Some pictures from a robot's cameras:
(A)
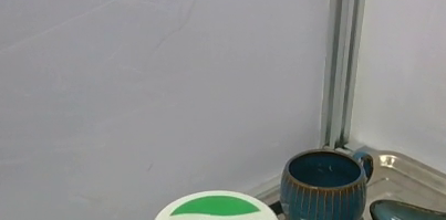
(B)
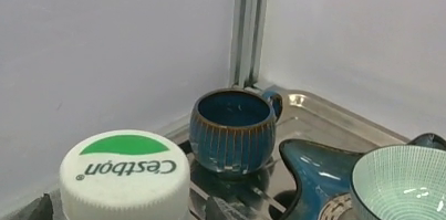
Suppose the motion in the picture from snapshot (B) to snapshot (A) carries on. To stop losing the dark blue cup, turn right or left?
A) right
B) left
A
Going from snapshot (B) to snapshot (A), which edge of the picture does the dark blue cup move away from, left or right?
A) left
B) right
A
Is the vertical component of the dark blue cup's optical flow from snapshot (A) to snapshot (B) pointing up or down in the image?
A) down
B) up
B
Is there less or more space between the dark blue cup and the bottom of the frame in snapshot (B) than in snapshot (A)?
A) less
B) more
B
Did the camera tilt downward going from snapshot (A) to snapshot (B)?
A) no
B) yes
B
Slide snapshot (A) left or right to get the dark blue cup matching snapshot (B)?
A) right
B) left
B
